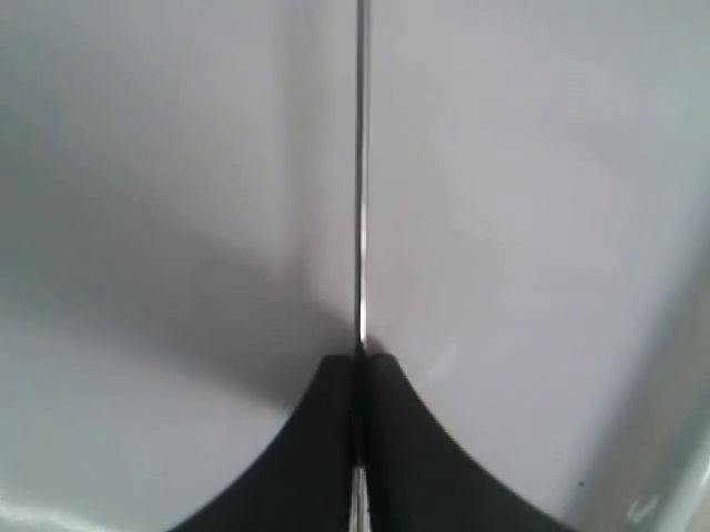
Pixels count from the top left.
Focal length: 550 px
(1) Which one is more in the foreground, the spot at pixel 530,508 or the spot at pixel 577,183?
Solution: the spot at pixel 530,508
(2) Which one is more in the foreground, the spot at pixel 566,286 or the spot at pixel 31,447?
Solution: the spot at pixel 566,286
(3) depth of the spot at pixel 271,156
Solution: 0.107 m
